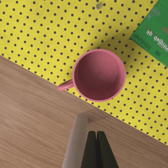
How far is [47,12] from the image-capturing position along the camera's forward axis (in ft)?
1.10

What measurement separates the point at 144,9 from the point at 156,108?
0.21 metres

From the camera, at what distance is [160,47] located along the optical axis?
32.4cm

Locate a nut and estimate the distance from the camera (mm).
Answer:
(97, 4), 324 mm

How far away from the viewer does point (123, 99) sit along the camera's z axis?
360mm

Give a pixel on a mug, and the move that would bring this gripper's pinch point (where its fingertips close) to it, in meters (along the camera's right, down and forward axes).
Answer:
(97,76), offset (0.019, -0.057, 0.223)

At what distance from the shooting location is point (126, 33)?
1.098 feet

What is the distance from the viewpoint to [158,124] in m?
0.37

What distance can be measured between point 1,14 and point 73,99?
0.87 m

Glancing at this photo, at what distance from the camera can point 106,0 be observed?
325 mm

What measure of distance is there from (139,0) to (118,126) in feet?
3.23

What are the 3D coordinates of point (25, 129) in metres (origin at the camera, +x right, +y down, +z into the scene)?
(-0.430, 0.335, 1.224)

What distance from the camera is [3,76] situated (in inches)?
45.57

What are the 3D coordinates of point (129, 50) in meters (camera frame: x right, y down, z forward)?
(0.093, -0.068, 0.341)

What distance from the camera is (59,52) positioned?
0.35 m
